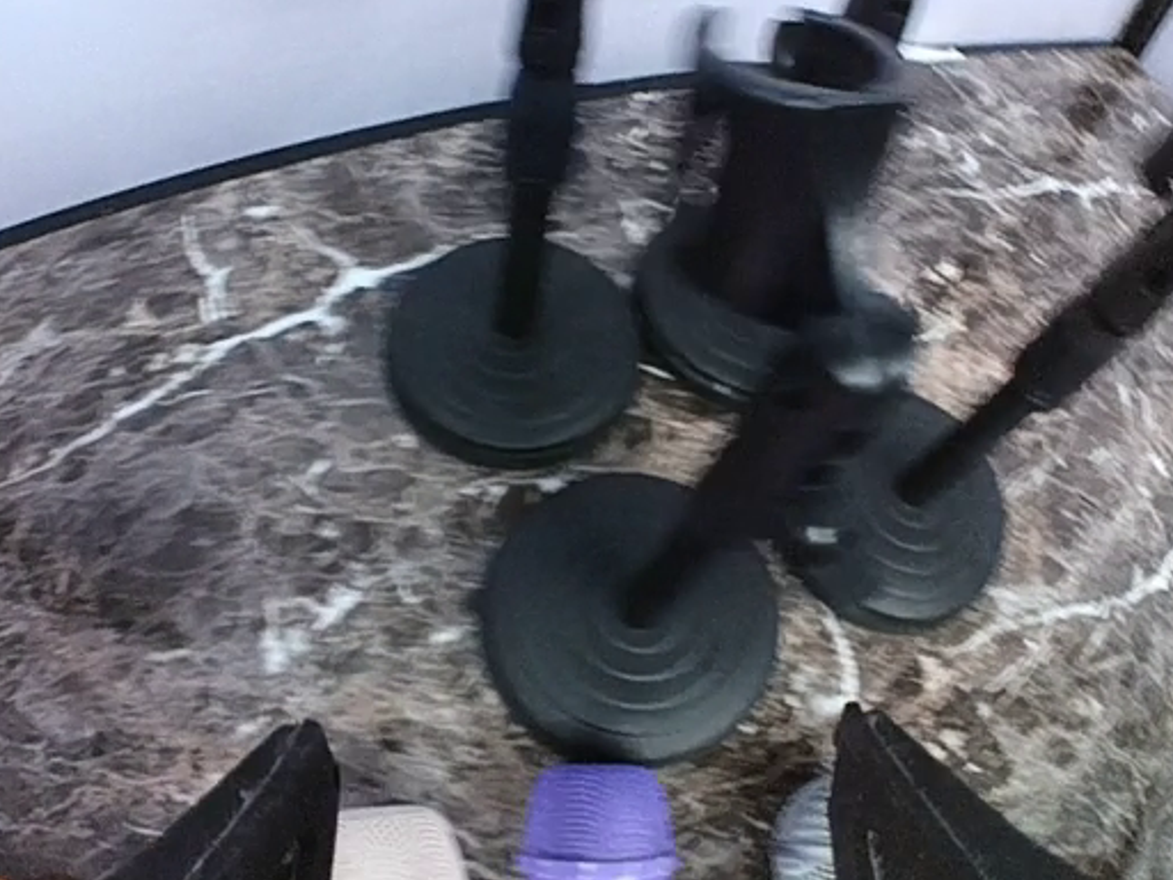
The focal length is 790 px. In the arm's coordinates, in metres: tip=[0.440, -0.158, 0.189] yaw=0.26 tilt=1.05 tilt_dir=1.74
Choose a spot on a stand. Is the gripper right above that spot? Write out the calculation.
Stand: pixel (901, 521)
Where the gripper would land: (508, 811)
Gap right in the image ≈ 0.152 m
Gap up in the image ≈ 0.101 m
Image right, in the arm's axes = (cos(yaw), sin(yaw)) = (cos(0.26), sin(0.26)) = (0.966, 0.257)
Image up, in the arm's axes = (-sin(yaw), cos(yaw)) = (-0.257, 0.966)
Move = gap right · image right + gap up · image up = 0.152 · (0.966, 0.257) + 0.101 · (-0.257, 0.966) = (0.121, 0.137) m
Target = tip + move = (0.440, -0.158) + (0.121, 0.137) = (0.561, -0.021) m
Distance to move = √(0.121² + 0.137²) = 0.183 m
Lined up (within 0.02 m)? 0.183 ≥ 0.02, so no
